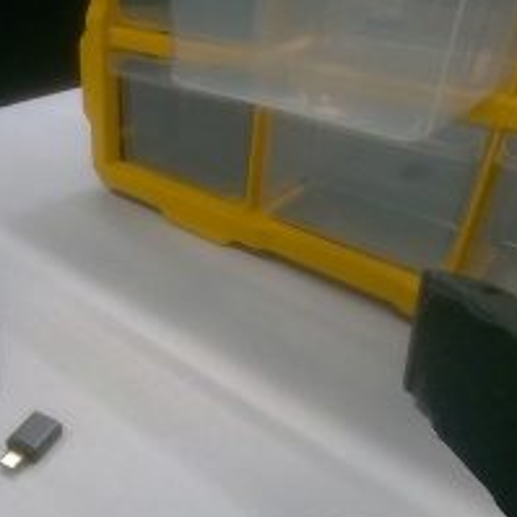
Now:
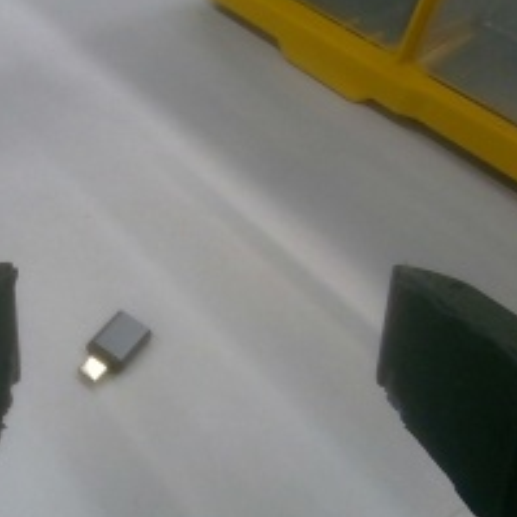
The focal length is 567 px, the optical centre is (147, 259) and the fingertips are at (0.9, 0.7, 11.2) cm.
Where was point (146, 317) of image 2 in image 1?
[57, 415]
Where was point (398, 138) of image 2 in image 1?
[260, 268]
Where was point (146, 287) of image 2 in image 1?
[58, 393]
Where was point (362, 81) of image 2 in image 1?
[225, 229]
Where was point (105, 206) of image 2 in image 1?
[22, 337]
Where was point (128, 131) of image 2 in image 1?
[42, 282]
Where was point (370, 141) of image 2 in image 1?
[238, 271]
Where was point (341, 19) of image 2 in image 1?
[205, 188]
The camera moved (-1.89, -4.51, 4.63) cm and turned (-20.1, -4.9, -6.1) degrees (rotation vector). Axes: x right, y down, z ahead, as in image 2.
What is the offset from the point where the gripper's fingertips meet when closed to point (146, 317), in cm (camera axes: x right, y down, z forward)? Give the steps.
Same point in image 1: (57, 415)
Lens distortion: small
With the camera's turn undone = (57, 415) rotated by (20.1, 4.9, 6.1) degrees = (104, 205)
Disparity in y = 205 - 317 = -112 px
Pixels from centre = 205 - 259 = -54 px
Depth = (focal length × move down - pixels from centre × move ahead) / disparity = (567 × (-4.51) - (-54) × 4.63) / (-112) = (-2557.17 - (-250.02)) / (-112) = -2307.15 / (-112) = 20.6 cm
Right of the camera = (x - centre x) × depth / focal length = (146 - 147) × 20.6 / 567 = 0.0 cm
Down from the camera = (y - centre y) × depth / focal length = (317 - 259) × 20.6 / 567 = 2.1 cm
Offset = (right, down, depth) - fingertips = (0.0, 2.1, 20.6) - (0.9, 0.7, 11.2) = (-0.9, 1.4, 9.4) cm
Between the fingers? no
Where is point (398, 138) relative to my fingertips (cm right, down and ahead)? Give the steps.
Same point in image 1: (260, 268)
Lens distortion: small
With the camera's turn undone = (260, 268) rotated by (20.1, 4.9, 6.1) degrees = (329, 76)
Disparity in x = 329 - 398 = -69 px
Pixels from centre = 329 - 147 = 182 px
Depth = (focal length × move right - pixels from centre × move ahead) / disparity = (567 × (-1.89) - 182 × 4.63) / (-69) = (-1071.63 - 842.66) / (-69) = -1914.29 / (-69) = 27.7 cm
Right of the camera = (x - centre x) × depth / focal length = (398 - 147) × 27.7 / 567 = 12.3 cm
Down from the camera = (y - centre y) × depth / focal length = (138 - 259) × 27.7 / 567 = -5.9 cm
Offset = (right, down, depth) - fingertips = (12.3, -5.9, 27.7) - (0.9, 0.7, 11.2) = (11.4, -6.6, 16.5) cm
Between the fingers? no
